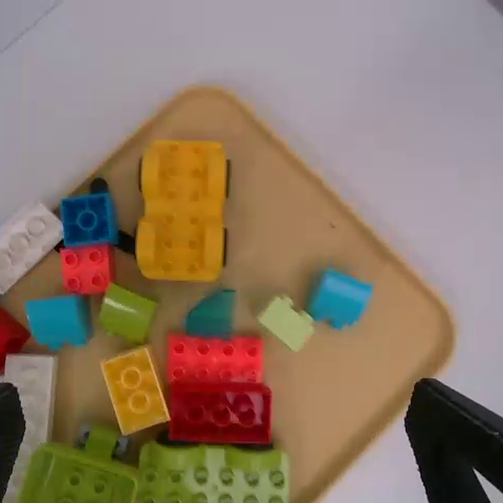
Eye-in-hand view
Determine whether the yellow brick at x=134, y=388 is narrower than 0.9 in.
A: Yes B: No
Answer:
B
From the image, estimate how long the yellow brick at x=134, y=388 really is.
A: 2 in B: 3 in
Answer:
A
